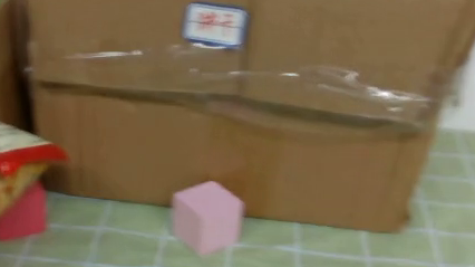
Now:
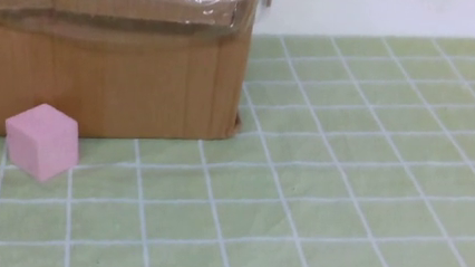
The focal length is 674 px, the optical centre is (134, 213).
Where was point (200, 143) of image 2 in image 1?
[364, 235]
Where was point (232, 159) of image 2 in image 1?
[399, 256]
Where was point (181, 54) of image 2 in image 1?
[356, 146]
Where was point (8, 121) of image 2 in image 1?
[176, 195]
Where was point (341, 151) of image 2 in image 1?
out of view
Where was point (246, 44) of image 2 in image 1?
[429, 142]
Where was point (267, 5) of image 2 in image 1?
[455, 105]
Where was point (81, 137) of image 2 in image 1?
[244, 217]
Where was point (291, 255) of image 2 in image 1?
out of view
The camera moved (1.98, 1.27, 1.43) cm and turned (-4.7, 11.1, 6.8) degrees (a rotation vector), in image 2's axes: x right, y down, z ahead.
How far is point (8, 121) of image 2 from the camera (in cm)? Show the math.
Same point in image 1: (176, 195)
Lens distortion: small
Without the rotation = (176, 195) rotated by (4.7, -11.1, -6.8) degrees = (39, 142)
Shift in x = 39 - 8 = 31 px
Pixels from centre = 39 - 134 = -95 px
Depth = (focal length * move right - pixels from centre * move ahead) / shift = (674 * 1.98 - (-95) * 1.43) / 31 = (1334.52 - (-135.85)) / 31 = 1470.37 / 31 = 47.4 cm
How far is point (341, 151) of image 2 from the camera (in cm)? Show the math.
Same point in image 1: out of view, so can't triangulate
Depth by eye: about 51.4 cm
